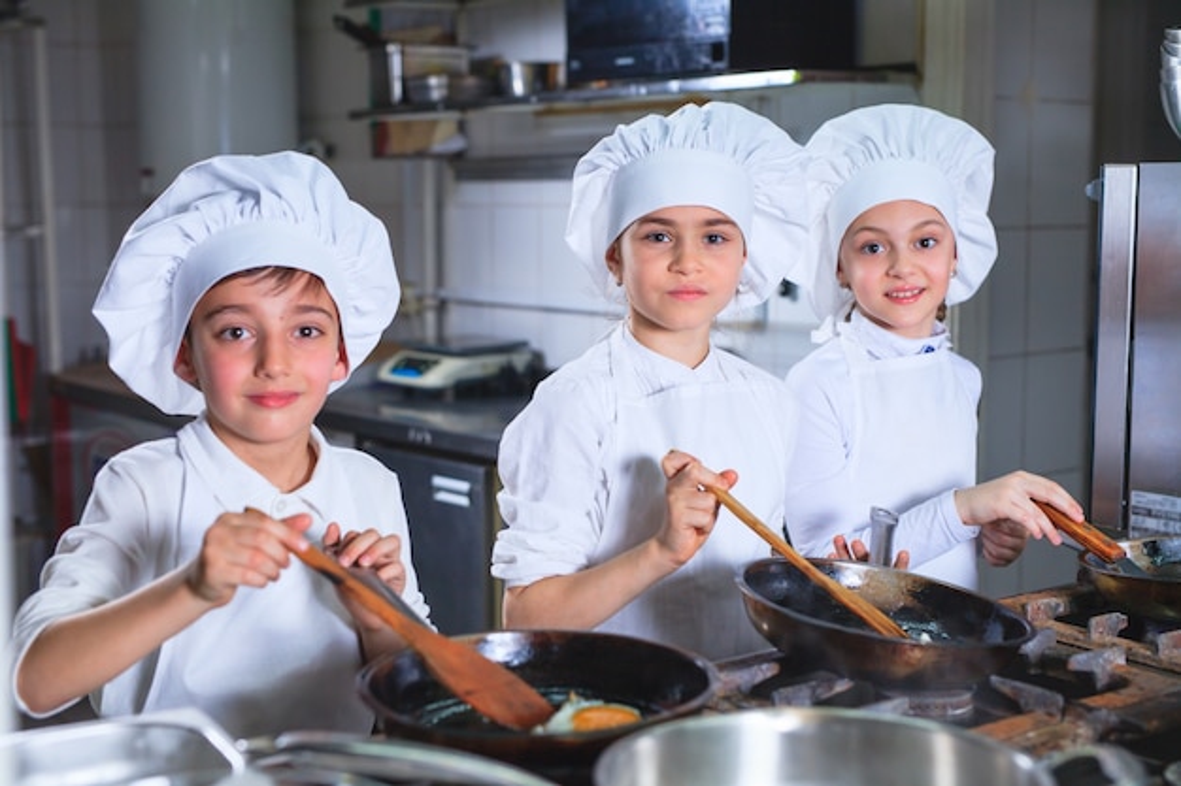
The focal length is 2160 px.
Please tell me the depth of the white chef hat near (x=234, y=242) as seen from the camera. I need it in m. Tell me briefly.
Close to 2.01 meters.

please estimate depth for the kitchen scale near (x=453, y=362)
I need it in m. Tell me briefly.
The camera is 3.94 meters from the kitchen scale near (x=453, y=362).

Work out how far the wooden spoon near (x=446, y=655) is from the camera's viewpoint. I need it in m. Tell me briefly.
Close to 1.73 meters.

How much distance separates the camera from the pan of food near (x=561, y=675) in m? Tell me briefly.
Close to 1.83 meters.

Can you measure the kitchen scale near (x=453, y=362) to the wooden spoon near (x=446, y=655) in m? Tell me briefly.
roughly 2.23 meters

